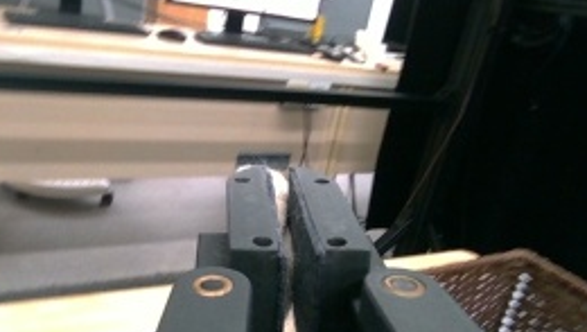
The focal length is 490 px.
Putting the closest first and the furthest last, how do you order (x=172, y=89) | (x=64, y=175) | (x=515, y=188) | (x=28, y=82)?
1. (x=28, y=82)
2. (x=172, y=89)
3. (x=64, y=175)
4. (x=515, y=188)

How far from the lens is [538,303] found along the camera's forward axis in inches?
20.41

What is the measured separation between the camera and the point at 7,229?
1.662 metres

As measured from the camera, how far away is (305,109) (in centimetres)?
176.2

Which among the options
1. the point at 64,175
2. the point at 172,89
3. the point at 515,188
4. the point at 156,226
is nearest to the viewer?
the point at 172,89

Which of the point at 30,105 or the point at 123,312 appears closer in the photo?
the point at 123,312

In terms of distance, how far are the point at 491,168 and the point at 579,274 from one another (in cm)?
41.8

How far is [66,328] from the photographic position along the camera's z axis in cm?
45.0

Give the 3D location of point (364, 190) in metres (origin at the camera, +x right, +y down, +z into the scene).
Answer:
(0.285, 0.104, 2.093)

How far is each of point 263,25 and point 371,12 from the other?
8.220ft

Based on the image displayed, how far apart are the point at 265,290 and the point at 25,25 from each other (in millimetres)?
1583

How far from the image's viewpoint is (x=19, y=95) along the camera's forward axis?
126.5 centimetres

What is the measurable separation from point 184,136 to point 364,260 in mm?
1541

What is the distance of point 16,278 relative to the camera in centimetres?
141.9

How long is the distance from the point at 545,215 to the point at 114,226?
149.5 centimetres

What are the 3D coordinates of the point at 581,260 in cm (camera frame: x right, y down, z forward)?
(82.0, 27.6, 152.4)

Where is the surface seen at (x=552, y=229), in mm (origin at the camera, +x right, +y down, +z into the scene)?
(779, 195, 1607)

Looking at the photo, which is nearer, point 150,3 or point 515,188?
point 515,188

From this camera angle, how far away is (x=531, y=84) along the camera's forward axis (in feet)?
5.498

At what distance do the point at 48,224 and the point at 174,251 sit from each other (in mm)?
502

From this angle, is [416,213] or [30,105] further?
[416,213]

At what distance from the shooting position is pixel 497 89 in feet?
5.550

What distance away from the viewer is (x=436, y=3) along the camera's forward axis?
159.4cm
